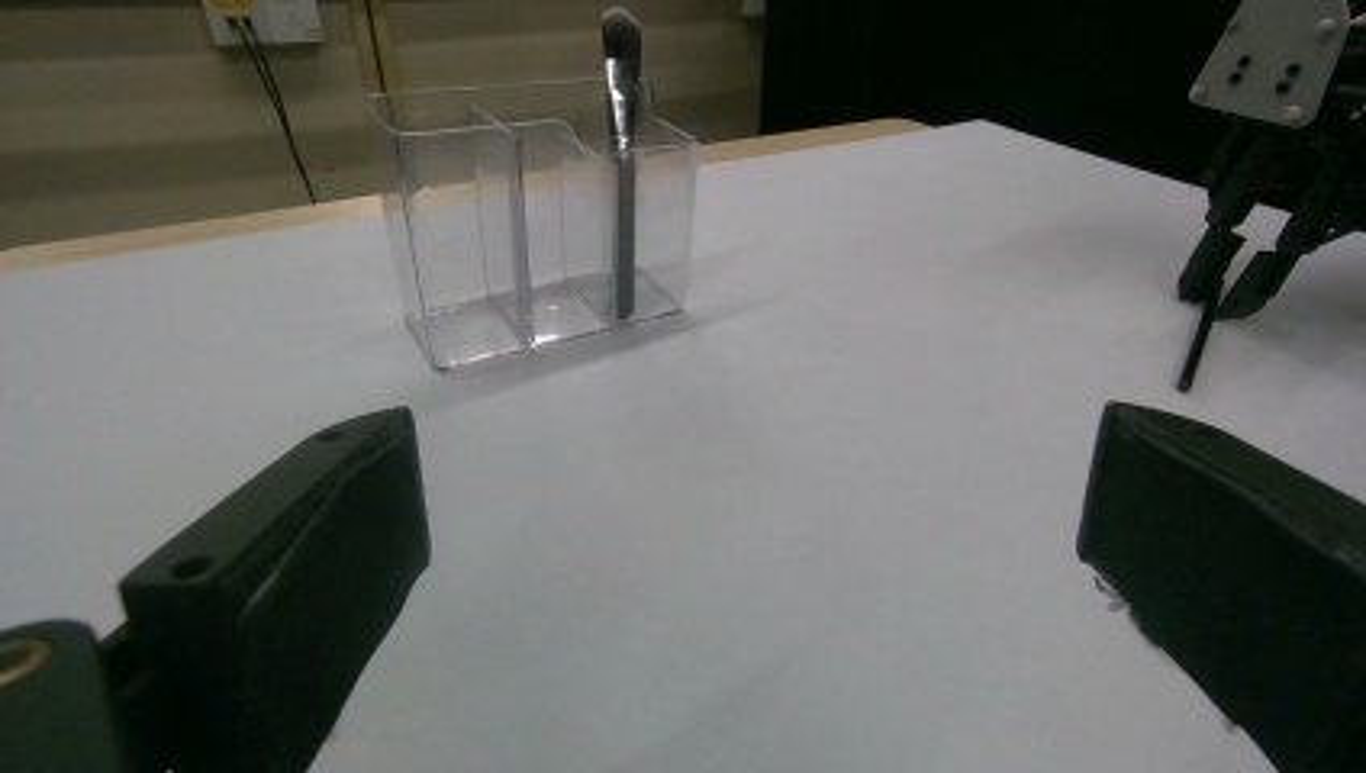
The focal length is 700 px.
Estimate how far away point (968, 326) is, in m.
0.36
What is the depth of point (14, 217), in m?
1.13
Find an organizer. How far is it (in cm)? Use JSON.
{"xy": [500, 201], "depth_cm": 27.0}
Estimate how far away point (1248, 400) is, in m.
0.32
